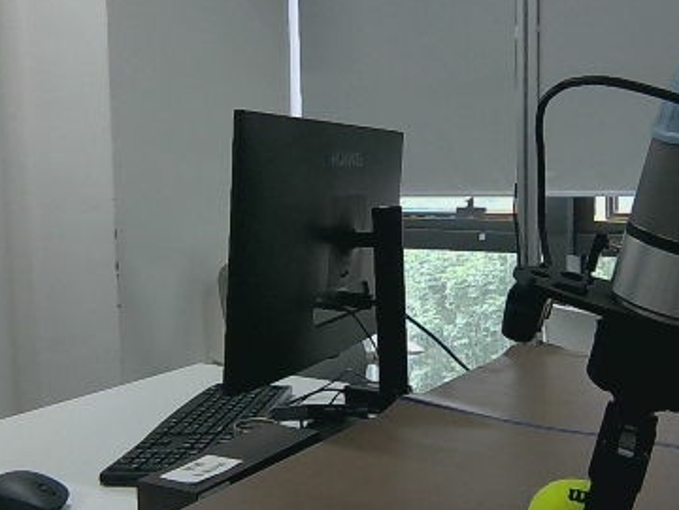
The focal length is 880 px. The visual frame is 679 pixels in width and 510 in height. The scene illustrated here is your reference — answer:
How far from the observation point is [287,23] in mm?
2884

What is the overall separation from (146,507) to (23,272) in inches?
65.78

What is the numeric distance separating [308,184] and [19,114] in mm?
1541

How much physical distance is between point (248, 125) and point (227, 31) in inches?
69.58

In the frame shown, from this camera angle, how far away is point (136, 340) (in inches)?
91.93

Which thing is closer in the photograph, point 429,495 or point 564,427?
point 429,495

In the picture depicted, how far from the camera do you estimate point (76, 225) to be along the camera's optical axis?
91.21 inches

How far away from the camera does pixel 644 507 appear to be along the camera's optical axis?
27.94 inches

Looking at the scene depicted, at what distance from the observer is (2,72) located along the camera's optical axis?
7.830 feet

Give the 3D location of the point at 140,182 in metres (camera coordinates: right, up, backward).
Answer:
(-0.518, 0.190, -2.330)

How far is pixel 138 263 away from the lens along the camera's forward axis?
2337mm

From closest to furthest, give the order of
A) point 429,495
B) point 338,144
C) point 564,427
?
point 429,495 < point 564,427 < point 338,144

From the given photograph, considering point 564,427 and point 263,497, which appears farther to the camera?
point 564,427

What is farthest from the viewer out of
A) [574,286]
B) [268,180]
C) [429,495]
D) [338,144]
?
[338,144]

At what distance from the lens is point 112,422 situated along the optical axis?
4.455 feet

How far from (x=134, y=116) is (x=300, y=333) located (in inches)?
54.32

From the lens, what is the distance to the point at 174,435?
1.231m

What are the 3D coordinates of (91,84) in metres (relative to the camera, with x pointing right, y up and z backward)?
(-0.621, 0.429, -2.251)

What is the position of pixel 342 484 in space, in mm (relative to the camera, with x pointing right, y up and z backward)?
(3, -206, -785)

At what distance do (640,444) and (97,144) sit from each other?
1954 mm

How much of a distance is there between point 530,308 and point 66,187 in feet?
6.452

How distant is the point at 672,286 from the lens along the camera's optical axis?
1.631ft

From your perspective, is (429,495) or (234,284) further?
(234,284)
